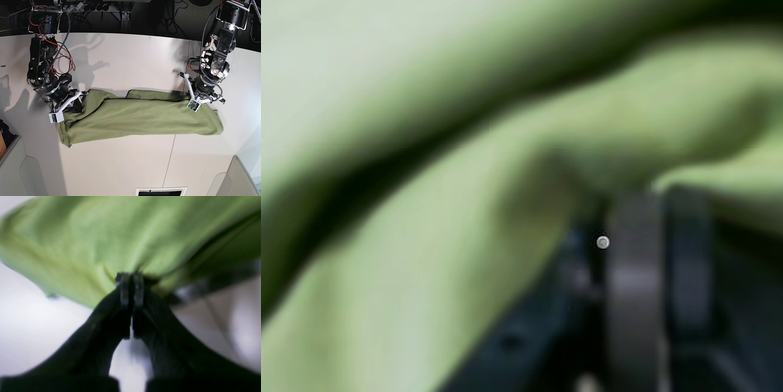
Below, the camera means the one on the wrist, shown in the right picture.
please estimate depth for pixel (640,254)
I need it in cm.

9.1 centimeters or so.

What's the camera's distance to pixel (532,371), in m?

Pixel (532,371) sits about 0.078 meters away.

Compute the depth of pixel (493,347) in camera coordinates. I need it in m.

Roughly 0.083 meters from the viewpoint.

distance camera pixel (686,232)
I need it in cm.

Pixel (686,232) sits about 9.3 centimeters away.

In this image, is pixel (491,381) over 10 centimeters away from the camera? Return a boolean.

false

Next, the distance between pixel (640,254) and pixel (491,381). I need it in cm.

I get 2.7 centimeters.

